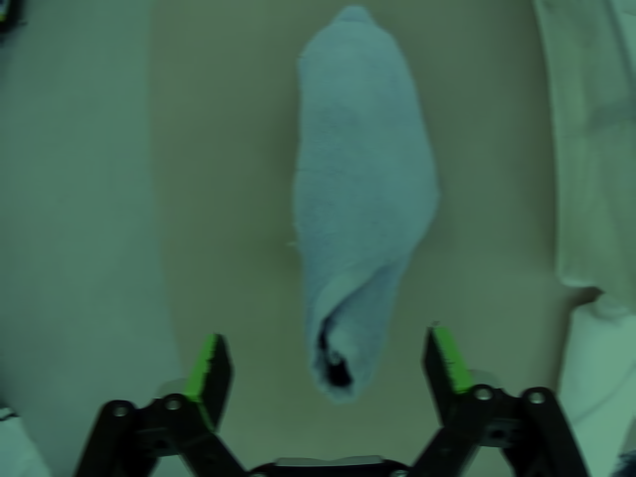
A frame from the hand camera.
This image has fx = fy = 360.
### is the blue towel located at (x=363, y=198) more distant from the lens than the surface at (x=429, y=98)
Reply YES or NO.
NO

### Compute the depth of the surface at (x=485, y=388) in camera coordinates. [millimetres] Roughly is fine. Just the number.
96

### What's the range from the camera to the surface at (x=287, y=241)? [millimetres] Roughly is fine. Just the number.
322

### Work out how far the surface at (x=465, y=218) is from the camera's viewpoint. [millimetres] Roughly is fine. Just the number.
288

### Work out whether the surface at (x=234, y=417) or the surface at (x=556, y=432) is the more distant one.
surface at (x=234, y=417)

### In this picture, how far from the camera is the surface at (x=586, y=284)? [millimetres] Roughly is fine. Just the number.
269

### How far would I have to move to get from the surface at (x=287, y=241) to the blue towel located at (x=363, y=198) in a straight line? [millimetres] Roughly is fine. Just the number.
170

